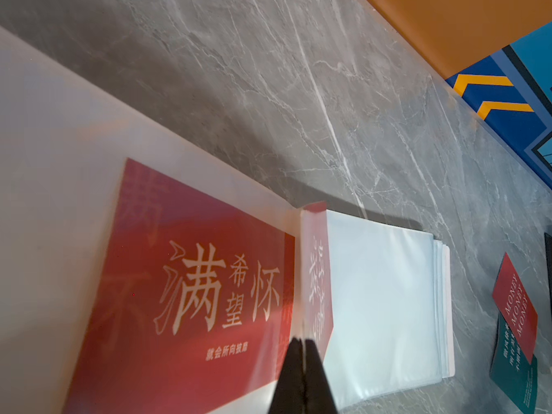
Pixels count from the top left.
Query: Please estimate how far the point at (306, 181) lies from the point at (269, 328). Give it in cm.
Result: Approximately 14.6 cm.
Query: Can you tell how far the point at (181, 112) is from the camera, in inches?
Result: About 8.1 in.
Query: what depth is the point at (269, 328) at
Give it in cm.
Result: Estimated at 13.0 cm.
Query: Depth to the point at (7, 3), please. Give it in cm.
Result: It's roughly 17.0 cm from the lens.
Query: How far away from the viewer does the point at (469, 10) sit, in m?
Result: Somewhere near 0.337 m.
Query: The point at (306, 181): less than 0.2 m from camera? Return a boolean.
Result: False
